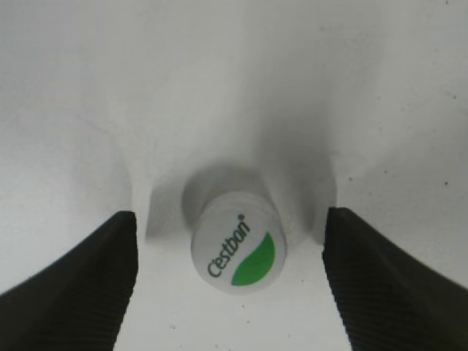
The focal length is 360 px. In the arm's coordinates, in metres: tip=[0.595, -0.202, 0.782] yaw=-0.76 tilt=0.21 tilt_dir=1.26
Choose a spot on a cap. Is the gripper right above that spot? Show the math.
Cap: pixel (238, 248)
Going straight down, the gripper lands at: (232, 237)
Error right in the image ≈ 0.002 m
Error up in the image ≈ 0.003 m
Image right, in the arm's axes = (cos(yaw), sin(yaw)) = (cos(-0.76), sin(-0.76)) = (0.725, -0.689)
Image up, in the arm's axes = (-sin(yaw), cos(yaw)) = (0.689, 0.725)
Move = error right × image right + error up × image up = 0.002 × (0.725, -0.689) + 0.003 × (0.689, 0.725) = (0.004, 0.001) m
Target = tip + move = (0.595, -0.202) + (0.004, 0.001) = (0.599, -0.201) m
Length of the move = √(0.004² + 0.001²) = 0.004 m
Lined up (within 0.02 m)? 0.004 < 0.02, so yes
